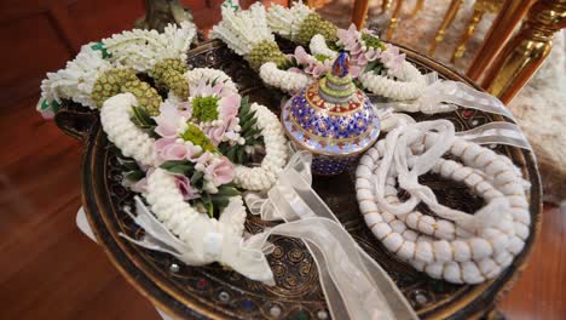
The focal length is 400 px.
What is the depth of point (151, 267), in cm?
33.3
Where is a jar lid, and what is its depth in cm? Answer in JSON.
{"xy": [331, 114], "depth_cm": 38.3}
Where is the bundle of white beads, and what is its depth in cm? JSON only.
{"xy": [442, 233], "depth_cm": 34.8}
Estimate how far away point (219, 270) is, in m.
0.346
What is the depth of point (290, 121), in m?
0.404
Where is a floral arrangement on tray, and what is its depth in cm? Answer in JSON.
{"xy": [178, 135], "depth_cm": 36.6}
